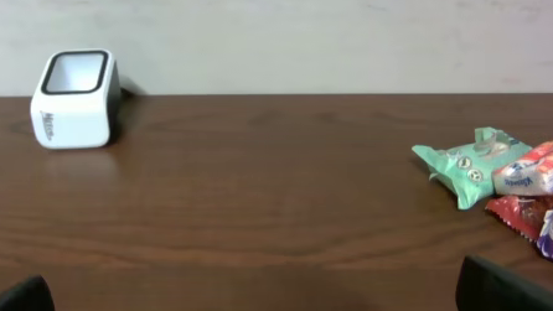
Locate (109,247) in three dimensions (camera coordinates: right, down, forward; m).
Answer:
(-0.143, 0.079, 0.333)

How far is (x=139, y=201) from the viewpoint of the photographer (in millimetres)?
387

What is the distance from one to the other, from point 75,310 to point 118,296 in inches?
1.21

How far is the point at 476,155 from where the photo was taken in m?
0.41

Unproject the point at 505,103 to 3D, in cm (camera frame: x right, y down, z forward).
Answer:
(32.7, -7.5, 60.4)

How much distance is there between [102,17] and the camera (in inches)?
20.81

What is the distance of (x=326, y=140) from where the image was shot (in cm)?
50.0

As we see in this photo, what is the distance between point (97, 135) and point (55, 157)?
60 mm

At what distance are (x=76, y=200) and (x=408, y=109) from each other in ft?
1.46

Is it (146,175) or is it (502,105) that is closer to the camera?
(146,175)

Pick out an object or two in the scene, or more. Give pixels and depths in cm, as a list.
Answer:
- white scanner (76, 100): 42.8 cm
- orange bar (551, 164): 35.3 cm

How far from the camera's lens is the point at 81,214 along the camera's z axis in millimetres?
365

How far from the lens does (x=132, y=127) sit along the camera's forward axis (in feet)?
1.70

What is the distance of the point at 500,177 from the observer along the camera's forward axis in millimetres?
383

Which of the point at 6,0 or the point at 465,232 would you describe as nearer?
the point at 465,232

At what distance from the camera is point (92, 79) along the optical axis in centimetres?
45.5

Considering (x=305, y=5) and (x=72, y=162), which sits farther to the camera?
(x=305, y=5)

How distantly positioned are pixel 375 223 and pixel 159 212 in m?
0.20
